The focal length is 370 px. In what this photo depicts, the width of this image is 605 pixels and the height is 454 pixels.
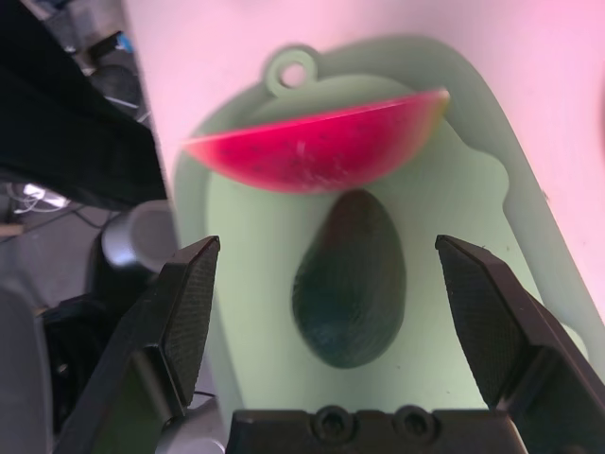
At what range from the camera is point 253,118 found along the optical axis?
0.25 m

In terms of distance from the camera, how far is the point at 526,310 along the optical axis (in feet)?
0.27

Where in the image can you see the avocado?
(351, 285)

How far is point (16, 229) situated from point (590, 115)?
1.45 m

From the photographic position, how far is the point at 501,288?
89 mm

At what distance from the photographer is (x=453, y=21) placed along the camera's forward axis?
219 mm

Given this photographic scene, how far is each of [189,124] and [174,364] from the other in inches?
8.36

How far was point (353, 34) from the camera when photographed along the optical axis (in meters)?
0.23

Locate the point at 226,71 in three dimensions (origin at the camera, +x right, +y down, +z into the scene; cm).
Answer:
(-5.0, -10.9, 26.0)

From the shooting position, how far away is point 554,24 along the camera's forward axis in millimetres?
204

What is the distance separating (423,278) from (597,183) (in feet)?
0.33

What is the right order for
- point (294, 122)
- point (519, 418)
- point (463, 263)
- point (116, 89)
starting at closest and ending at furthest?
point (519, 418), point (463, 263), point (294, 122), point (116, 89)

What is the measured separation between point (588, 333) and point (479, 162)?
0.336 feet

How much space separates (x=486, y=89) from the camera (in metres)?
0.21

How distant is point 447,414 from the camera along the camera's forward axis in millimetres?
61

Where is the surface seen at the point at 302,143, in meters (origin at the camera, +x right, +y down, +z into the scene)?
(0.003, -0.045, 0.201)

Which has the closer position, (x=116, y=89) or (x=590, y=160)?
(x=590, y=160)

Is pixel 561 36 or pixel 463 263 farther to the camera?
pixel 561 36
